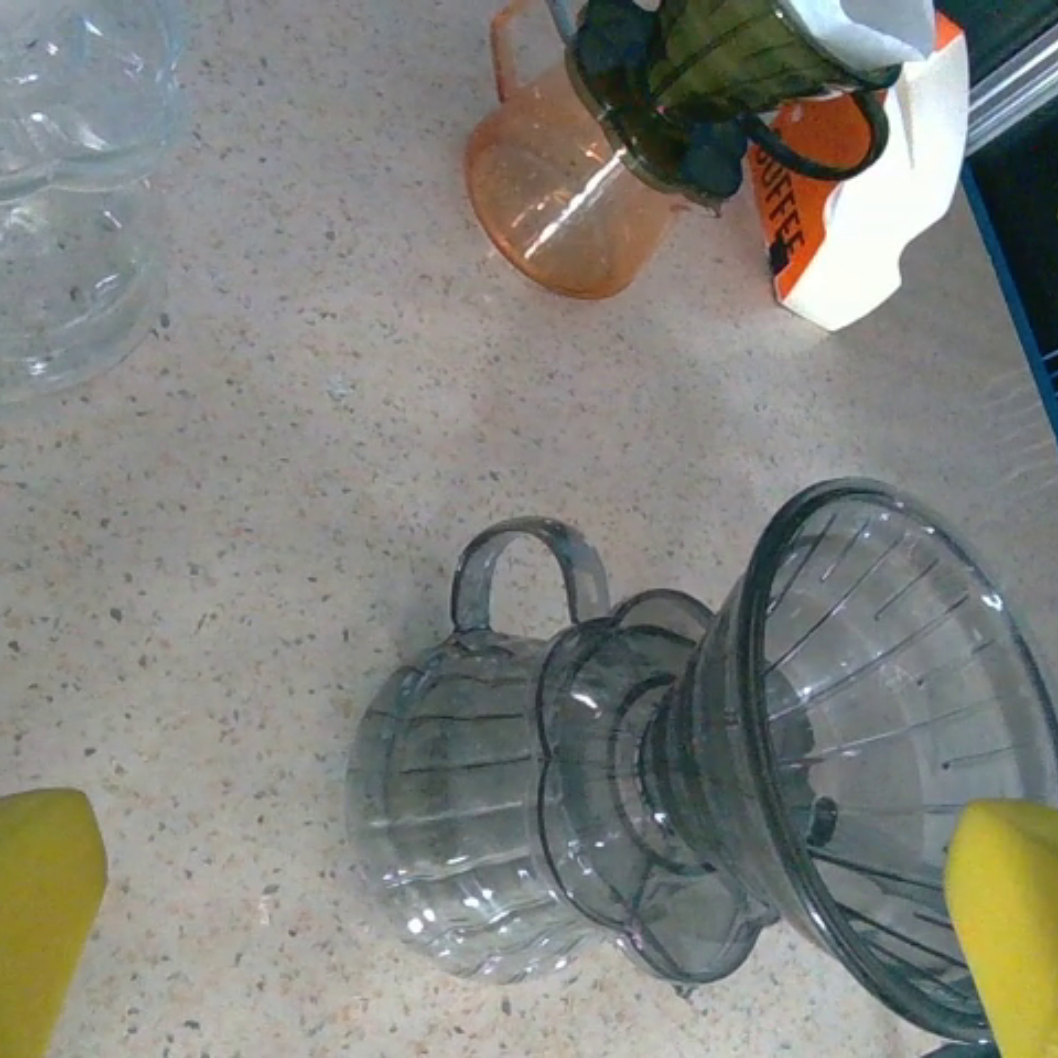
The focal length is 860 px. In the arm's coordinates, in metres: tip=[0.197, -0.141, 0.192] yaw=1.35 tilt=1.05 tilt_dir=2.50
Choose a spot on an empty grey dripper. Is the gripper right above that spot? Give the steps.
Empty grey dripper: at (895, 750)
Spot straight below the gripper: (129, 891)
Offset right in the image ≈ 0.138 m
Offset up in the image ≈ 0.032 m
Image right, in the arm's axes = (cos(yaw), sin(yaw)) = (cos(1.35), sin(1.35)) = (0.219, 0.976)
Image up, in the arm's axes = (-sin(yaw), cos(yaw)) = (-0.976, 0.219)
Move = offset right * image right + offset up * image up = 0.138 * (0.219, 0.976) + 0.032 * (-0.976, 0.219) = (-0.001, 0.142) m
Goal = tip + move = (0.197, -0.141) + (-0.001, 0.142) = (0.196, 0.001) m
Length of the move = sqrt((-0.001)^2 + 0.142^2) = 0.142 m
Lined up (within 0.02 m)? 0.142 >= 0.02, so no
